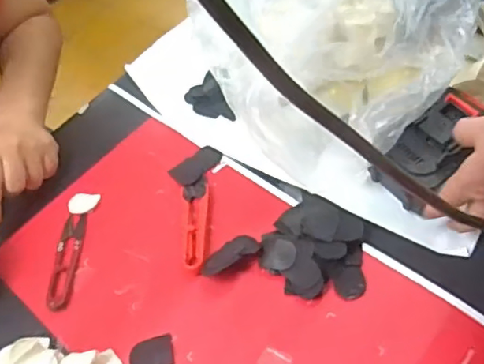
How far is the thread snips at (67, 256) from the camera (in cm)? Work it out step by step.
Opposite edges: (76, 214), (56, 311)
True size ~ 9.4 cm
Size in the image = sqrt((76 - 56)**2 + (311 - 214)**2) = 99 px
Focal length ~ 570 px
Distance from the camera = focal length * true size / size in the image = 570 * 9.4 / 99 = 54.1 cm
